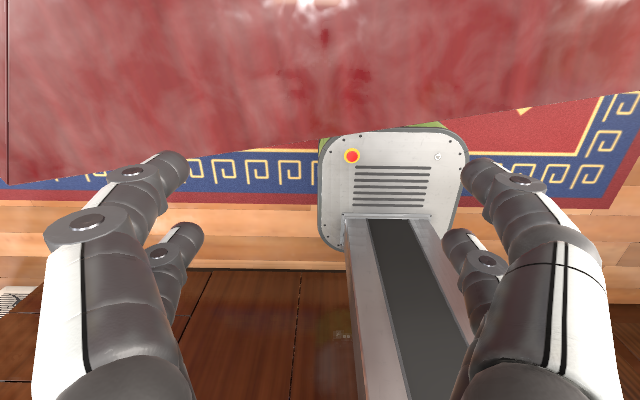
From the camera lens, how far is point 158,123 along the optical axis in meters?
0.305

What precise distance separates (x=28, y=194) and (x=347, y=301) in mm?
1413

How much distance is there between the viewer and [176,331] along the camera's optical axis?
3.359 feet

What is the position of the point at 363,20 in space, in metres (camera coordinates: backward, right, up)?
(-0.258, 0.039, 0.161)

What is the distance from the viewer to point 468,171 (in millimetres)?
121

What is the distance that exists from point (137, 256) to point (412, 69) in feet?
0.930

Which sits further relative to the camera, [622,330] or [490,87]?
[622,330]

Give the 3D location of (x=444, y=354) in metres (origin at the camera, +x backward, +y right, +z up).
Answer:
(-0.531, 0.230, -0.285)

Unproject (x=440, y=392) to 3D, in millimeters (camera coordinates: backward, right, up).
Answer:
(-473, 198, -317)

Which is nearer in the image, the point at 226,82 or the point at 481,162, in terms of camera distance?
the point at 481,162

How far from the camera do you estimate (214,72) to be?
280 millimetres

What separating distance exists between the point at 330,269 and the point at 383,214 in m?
0.564

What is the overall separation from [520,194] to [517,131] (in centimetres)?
120.3

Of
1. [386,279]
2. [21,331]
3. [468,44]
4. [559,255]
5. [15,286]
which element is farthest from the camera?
[15,286]

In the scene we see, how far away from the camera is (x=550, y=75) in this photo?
27.7cm

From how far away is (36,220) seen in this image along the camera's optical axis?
128.4 cm

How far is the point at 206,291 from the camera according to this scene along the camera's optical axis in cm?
118.8

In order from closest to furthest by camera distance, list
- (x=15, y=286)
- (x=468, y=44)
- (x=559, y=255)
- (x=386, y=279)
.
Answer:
(x=559, y=255) < (x=468, y=44) < (x=386, y=279) < (x=15, y=286)

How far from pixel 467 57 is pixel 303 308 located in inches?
40.68

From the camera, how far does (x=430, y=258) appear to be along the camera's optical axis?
76.8 centimetres

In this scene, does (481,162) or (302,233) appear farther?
(302,233)

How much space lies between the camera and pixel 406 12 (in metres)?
0.254

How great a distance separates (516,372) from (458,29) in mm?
298
